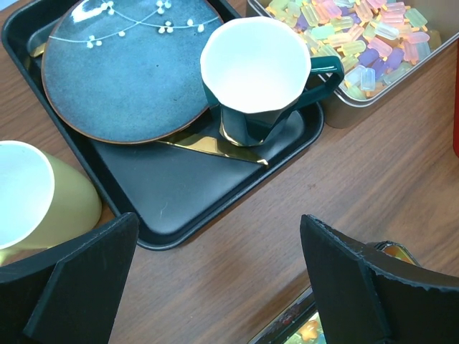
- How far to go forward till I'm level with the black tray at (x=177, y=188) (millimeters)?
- 110 millimetres
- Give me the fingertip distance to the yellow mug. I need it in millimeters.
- 133 millimetres
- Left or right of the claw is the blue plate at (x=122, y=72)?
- Left
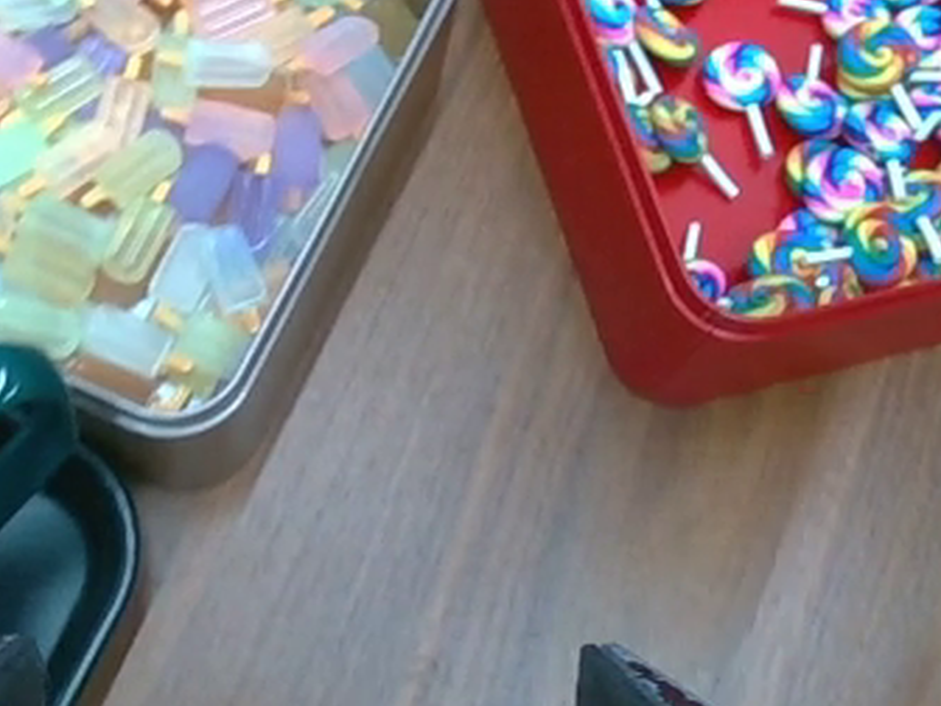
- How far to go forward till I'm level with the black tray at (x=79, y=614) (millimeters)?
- 96 millimetres
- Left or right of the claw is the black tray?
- Left
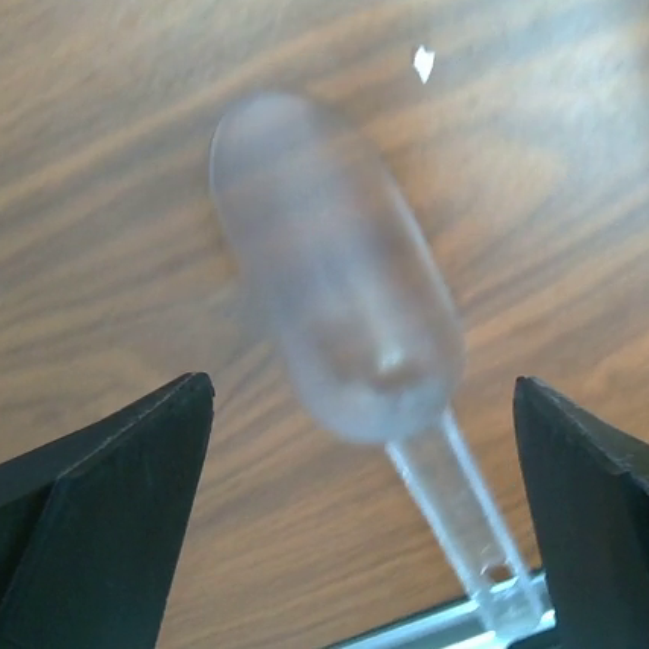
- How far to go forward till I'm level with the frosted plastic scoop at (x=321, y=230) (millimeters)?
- 63 millimetres
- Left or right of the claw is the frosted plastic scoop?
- Left
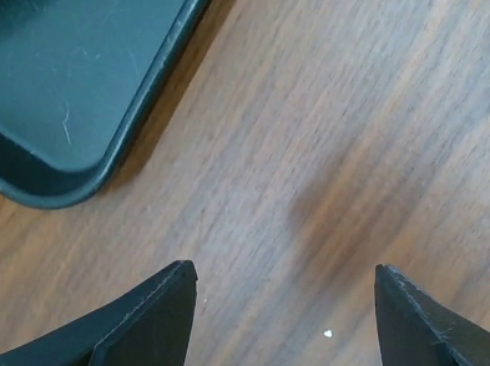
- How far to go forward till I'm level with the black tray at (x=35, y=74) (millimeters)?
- 120 millimetres
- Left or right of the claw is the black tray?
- Left
